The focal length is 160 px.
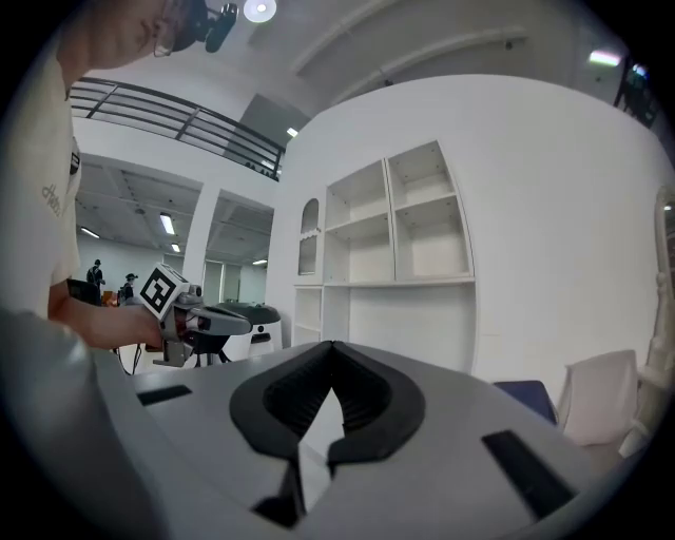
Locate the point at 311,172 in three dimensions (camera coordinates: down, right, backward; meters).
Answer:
(-1.048, -0.273, -1.633)

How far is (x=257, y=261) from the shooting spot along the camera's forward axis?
19.125 ft

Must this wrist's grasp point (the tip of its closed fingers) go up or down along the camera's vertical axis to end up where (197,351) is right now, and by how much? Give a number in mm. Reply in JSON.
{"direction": "down", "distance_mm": 106}

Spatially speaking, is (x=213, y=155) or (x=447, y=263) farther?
(x=213, y=155)

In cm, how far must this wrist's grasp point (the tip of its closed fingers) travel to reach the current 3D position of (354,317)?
95.3

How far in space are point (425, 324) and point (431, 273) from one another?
0.842 feet

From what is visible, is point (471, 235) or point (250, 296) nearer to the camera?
point (471, 235)

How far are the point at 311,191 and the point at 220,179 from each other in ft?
4.04

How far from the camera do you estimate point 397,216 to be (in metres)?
0.67

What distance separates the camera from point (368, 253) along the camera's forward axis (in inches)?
39.22

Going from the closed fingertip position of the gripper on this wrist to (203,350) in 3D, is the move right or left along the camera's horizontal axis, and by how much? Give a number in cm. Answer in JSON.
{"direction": "left", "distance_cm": 24.1}

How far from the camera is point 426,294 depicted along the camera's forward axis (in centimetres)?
73.5

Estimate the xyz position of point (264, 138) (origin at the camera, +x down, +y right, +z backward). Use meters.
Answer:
(-2.084, -1.176, -2.074)

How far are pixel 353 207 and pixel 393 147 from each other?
531 millimetres

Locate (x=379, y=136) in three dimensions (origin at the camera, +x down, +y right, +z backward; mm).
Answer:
(-1024, 342, -1038)

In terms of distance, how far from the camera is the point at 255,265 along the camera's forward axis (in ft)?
21.81

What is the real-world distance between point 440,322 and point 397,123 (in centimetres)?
137.9

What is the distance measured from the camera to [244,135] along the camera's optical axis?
74.95 inches

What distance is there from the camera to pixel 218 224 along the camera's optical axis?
9.453ft

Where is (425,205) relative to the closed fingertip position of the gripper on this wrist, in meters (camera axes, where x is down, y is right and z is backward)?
(-0.306, 0.381, -0.486)

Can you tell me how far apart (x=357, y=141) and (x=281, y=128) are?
2223 millimetres

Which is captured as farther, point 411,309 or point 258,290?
point 258,290

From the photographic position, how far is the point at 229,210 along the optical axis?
2.38m

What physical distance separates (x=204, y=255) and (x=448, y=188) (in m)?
2.23

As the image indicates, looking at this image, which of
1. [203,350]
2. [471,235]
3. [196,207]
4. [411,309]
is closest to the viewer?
[203,350]

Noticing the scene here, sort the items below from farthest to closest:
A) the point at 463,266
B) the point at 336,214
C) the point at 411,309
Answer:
1. the point at 336,214
2. the point at 411,309
3. the point at 463,266

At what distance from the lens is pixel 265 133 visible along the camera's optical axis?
2.17 metres
